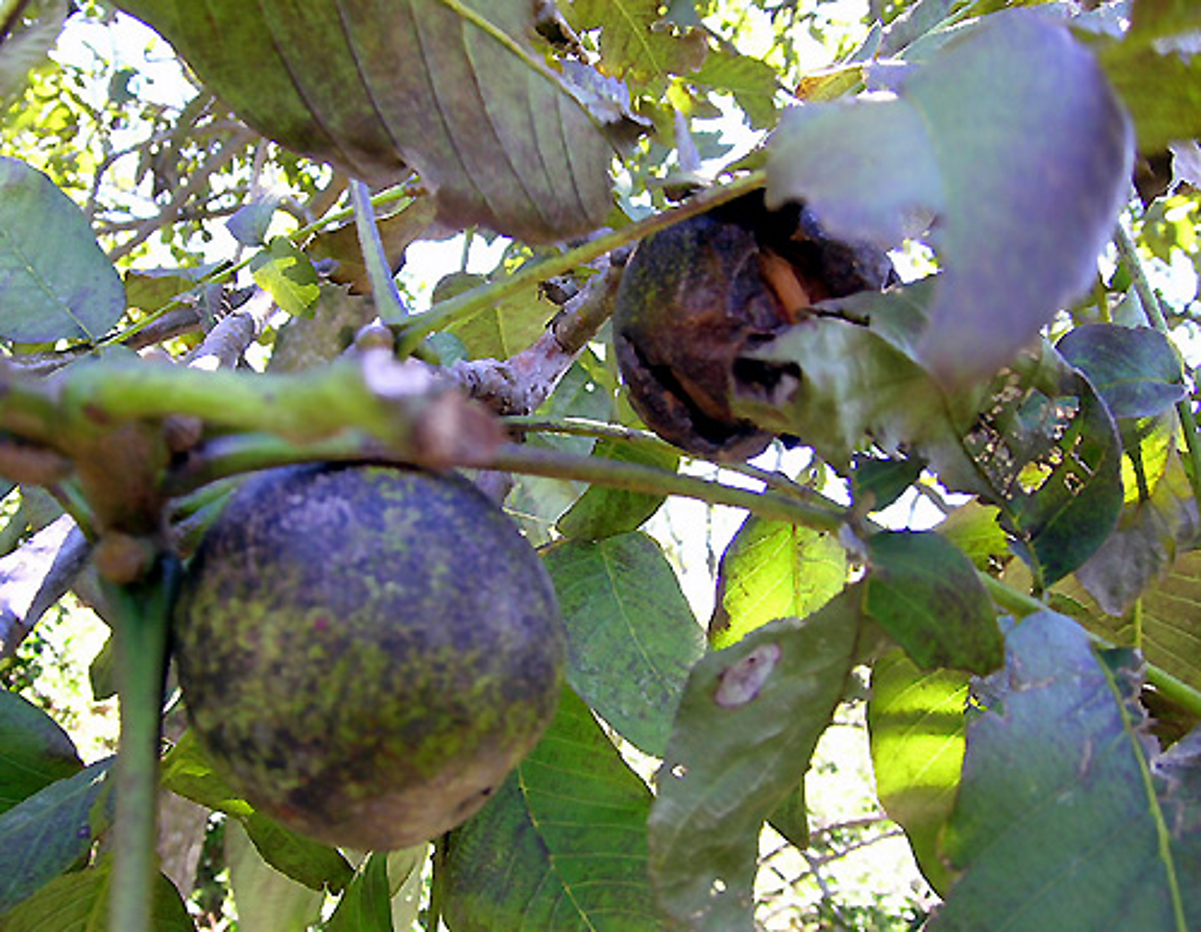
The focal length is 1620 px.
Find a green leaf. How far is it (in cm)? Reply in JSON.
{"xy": [976, 178], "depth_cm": 17.8}
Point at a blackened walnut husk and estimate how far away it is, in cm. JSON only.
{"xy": [726, 315], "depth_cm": 26.6}
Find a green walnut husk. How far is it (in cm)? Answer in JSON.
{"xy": [368, 652], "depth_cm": 19.8}
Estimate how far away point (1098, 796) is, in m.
0.234
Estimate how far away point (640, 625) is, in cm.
32.7
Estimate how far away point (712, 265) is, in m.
0.267
